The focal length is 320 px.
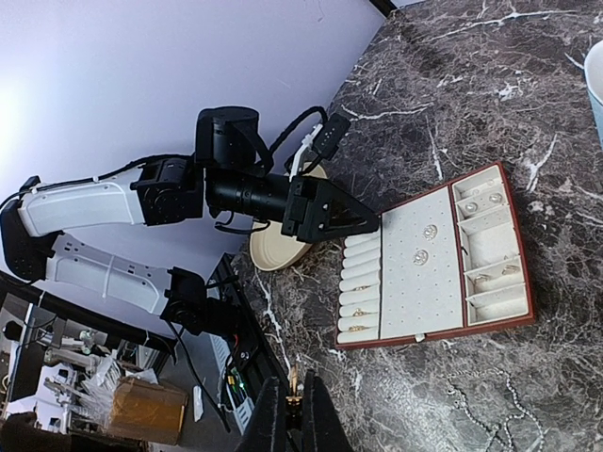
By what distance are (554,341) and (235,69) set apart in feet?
2.185

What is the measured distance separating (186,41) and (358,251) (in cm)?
51.5

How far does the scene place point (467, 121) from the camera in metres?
0.341

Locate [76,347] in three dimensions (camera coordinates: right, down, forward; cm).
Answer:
(-85.8, 47.8, 102.4)

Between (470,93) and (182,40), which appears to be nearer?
(470,93)

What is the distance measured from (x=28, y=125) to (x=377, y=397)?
73.7 cm

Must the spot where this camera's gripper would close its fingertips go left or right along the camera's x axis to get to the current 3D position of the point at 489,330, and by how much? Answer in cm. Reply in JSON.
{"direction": "right", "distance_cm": 16.1}

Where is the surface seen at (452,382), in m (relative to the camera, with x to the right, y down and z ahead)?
(0.141, 0.137, 0.237)

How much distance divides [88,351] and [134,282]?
3.096ft

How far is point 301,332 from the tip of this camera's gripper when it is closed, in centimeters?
34.3

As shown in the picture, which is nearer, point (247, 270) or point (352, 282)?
point (352, 282)

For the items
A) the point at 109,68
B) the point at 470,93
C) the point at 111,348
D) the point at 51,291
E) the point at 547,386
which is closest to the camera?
the point at 547,386

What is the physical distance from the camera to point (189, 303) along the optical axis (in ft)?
1.534

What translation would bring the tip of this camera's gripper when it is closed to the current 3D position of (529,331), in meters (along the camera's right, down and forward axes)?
(0.191, 0.033, 0.109)

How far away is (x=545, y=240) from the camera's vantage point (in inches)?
8.71

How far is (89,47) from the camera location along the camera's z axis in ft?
1.538

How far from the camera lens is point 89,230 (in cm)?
60.1

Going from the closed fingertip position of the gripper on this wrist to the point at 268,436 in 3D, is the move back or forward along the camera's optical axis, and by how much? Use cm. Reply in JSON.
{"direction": "back", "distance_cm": 3.1}

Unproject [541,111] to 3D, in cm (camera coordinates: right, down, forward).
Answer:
(26.6, -12.3, 25.9)

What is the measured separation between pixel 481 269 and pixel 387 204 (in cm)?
17.7

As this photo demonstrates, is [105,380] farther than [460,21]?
Yes

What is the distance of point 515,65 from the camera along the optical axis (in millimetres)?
302

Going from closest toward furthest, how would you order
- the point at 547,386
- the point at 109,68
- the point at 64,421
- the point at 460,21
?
the point at 547,386 < the point at 460,21 < the point at 109,68 < the point at 64,421

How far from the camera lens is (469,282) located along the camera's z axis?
24.8cm

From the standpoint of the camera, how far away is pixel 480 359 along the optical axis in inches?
8.99

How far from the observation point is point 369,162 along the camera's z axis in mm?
464

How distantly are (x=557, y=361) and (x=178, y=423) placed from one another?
64.8 centimetres
